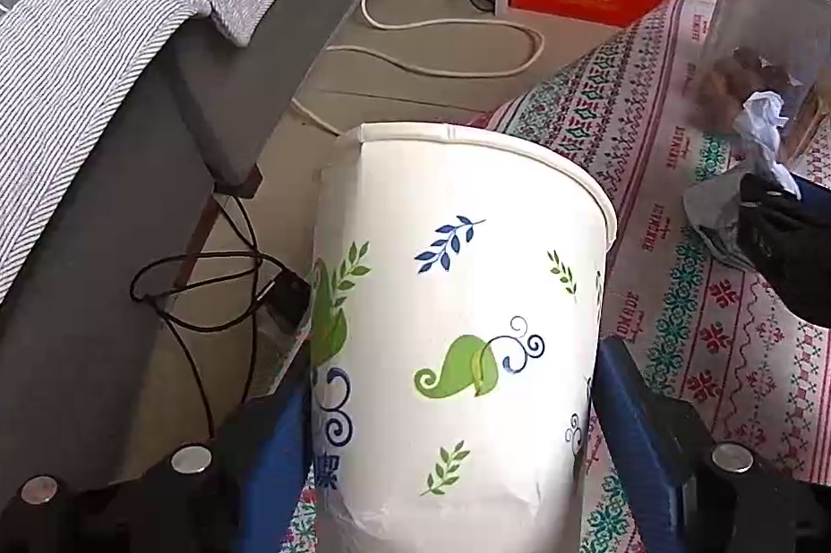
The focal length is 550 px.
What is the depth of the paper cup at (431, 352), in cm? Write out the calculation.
Actual size ≈ 5.3 cm
Edge pixels: (310, 338), (591, 371)
Apparent size = √((591 − 310)² + (371 − 338)²) = 283 px
Distance = focal length × actual size / apparent size = 550 × 5.3 / 283 = 10.3 cm
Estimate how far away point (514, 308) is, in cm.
9.3
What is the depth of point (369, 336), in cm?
9.1
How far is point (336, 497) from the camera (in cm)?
8.4
